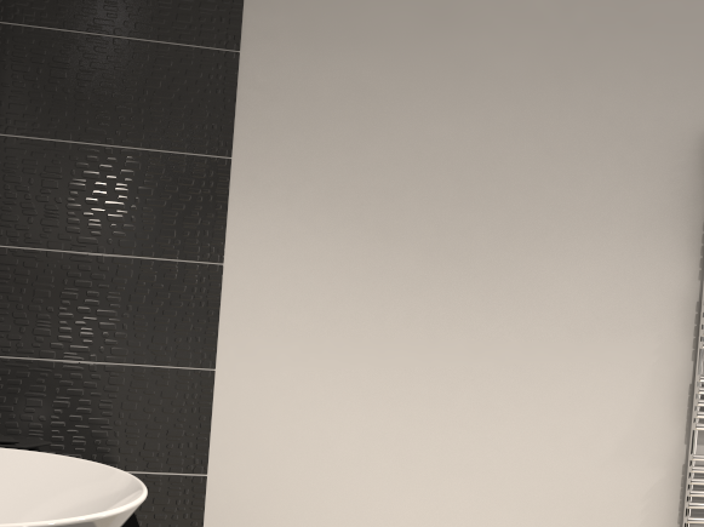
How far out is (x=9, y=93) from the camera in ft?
8.72

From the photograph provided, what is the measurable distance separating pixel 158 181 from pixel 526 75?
1.07 metres

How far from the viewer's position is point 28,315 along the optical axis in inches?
105

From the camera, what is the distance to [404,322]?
296 cm

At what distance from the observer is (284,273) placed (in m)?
2.86

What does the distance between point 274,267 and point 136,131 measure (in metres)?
0.51

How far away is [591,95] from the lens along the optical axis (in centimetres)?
312

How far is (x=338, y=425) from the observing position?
2.91m

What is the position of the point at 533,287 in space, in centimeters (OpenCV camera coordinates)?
(51, 7, 307)

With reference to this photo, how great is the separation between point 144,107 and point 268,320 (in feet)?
2.11

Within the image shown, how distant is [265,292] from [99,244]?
0.46m

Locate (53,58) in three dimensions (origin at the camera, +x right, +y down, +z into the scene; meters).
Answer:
(-0.76, -0.52, 2.69)

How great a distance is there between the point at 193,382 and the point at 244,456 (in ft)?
0.80

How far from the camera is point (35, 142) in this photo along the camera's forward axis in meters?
2.68

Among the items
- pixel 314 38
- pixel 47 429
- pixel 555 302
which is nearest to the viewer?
pixel 47 429

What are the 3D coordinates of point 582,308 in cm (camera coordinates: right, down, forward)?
(65, 13, 311)

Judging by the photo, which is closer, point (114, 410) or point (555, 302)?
point (114, 410)

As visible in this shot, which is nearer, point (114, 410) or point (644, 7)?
point (114, 410)

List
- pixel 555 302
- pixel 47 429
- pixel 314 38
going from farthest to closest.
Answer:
pixel 555 302, pixel 314 38, pixel 47 429

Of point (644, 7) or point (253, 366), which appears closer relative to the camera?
point (253, 366)

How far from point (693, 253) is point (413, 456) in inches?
40.0

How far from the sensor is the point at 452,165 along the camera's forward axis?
300cm

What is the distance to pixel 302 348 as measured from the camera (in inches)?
113
